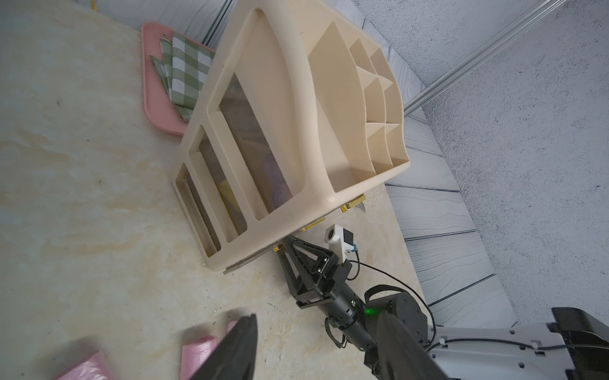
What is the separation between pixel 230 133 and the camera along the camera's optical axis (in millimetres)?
206

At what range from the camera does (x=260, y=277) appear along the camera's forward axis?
0.358 metres

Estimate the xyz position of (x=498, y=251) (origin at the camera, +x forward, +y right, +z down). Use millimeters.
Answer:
(632, 553, 139)

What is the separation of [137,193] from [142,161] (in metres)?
0.046

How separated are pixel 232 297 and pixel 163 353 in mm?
95

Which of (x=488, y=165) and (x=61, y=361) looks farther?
(x=488, y=165)

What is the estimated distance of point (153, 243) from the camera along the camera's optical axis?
279 millimetres

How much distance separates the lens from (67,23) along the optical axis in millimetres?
304

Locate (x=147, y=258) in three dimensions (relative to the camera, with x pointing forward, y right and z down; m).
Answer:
(0.269, -0.208, 0.068)

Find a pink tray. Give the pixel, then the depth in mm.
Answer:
(158,98), 345 mm

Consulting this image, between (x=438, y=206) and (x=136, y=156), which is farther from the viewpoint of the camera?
(x=438, y=206)

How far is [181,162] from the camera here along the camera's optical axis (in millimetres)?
270

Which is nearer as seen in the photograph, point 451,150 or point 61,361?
point 61,361

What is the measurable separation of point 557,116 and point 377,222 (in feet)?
1.688

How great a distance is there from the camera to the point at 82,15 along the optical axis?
0.322 m

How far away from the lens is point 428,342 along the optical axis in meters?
0.304

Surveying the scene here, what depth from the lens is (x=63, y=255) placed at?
22.4 centimetres

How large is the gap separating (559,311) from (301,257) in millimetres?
310
